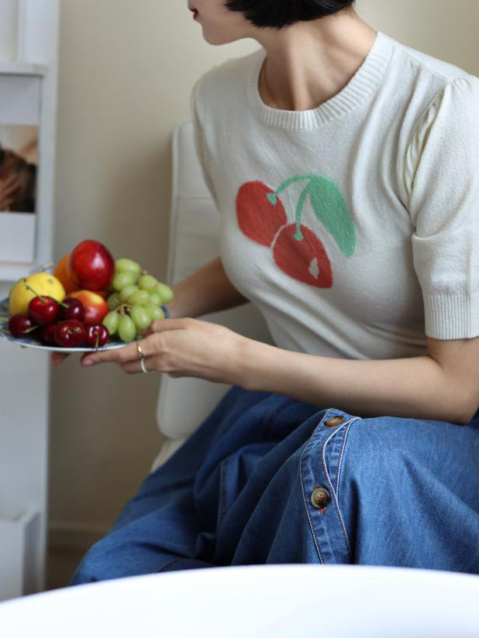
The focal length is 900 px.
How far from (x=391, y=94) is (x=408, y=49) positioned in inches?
3.3

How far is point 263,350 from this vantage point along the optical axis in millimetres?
1213

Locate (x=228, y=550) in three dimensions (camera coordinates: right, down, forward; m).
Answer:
(-0.02, 0.31, 1.20)

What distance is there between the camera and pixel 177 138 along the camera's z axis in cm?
162

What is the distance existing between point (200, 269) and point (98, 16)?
0.56 metres

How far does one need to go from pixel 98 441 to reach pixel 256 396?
2.28 ft

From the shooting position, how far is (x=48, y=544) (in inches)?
80.8

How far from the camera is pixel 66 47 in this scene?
69.3 inches

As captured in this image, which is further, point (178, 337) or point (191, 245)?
point (191, 245)

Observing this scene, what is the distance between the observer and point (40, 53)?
1.68 m

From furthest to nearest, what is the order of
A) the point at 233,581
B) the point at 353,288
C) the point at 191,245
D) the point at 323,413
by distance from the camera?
the point at 191,245, the point at 353,288, the point at 323,413, the point at 233,581

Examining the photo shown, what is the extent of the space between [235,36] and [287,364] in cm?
47

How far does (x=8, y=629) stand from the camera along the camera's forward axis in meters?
0.50

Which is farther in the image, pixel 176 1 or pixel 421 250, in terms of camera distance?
pixel 176 1

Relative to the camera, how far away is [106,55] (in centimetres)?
176

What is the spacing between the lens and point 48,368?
181cm

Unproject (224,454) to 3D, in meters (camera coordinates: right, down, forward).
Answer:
(-0.02, 0.20, 1.31)

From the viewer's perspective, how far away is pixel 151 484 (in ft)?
4.75

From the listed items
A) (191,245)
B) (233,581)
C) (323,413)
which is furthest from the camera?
(191,245)

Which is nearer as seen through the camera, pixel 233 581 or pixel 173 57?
pixel 233 581

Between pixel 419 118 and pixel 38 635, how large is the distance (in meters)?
0.86

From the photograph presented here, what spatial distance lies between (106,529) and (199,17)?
1232mm

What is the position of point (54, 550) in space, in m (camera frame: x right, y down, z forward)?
(-0.42, 0.53, 2.06)
